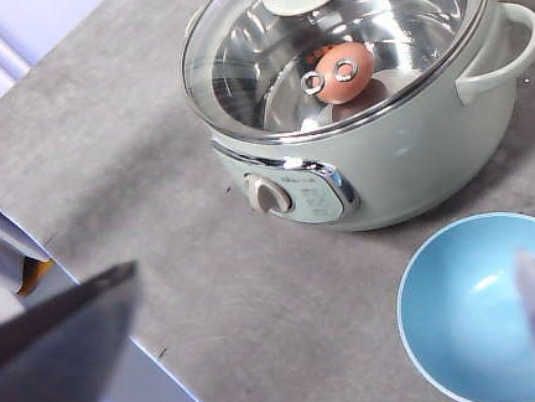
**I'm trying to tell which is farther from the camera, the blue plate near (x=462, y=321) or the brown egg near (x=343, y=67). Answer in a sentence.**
Between the blue plate near (x=462, y=321) and the brown egg near (x=343, y=67), the more distant from the lens is the brown egg.

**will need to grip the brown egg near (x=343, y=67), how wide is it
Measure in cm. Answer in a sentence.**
From the image, the width of the brown egg near (x=343, y=67) is estimated at 4.4 centimeters.

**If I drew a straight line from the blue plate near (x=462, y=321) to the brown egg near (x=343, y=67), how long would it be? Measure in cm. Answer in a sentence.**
In the real scene, the blue plate near (x=462, y=321) and the brown egg near (x=343, y=67) are separated by 21.0 centimeters, point to point.

